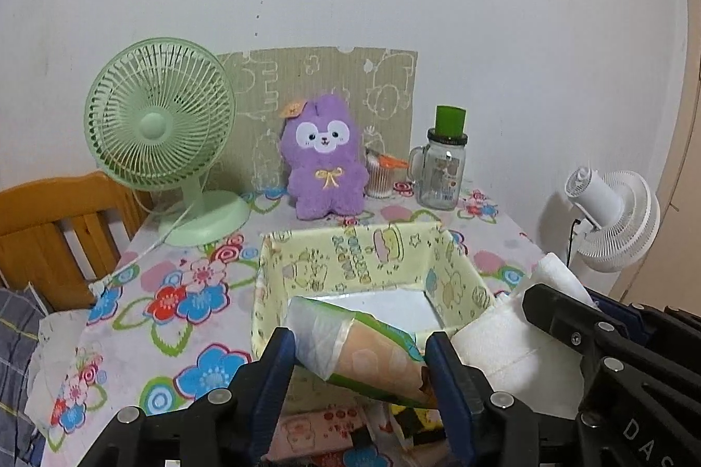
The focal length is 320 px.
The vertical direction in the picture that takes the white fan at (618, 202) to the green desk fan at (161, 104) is up.
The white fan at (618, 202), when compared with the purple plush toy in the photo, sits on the right.
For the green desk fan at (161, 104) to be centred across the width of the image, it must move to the right.
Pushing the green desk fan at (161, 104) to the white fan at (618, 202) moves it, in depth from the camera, farther
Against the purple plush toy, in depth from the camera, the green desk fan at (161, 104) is closer.
